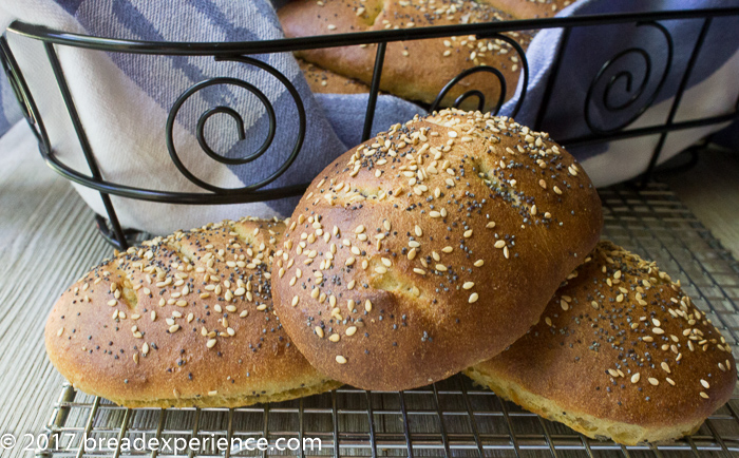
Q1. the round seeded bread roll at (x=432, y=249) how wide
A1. 103 mm.

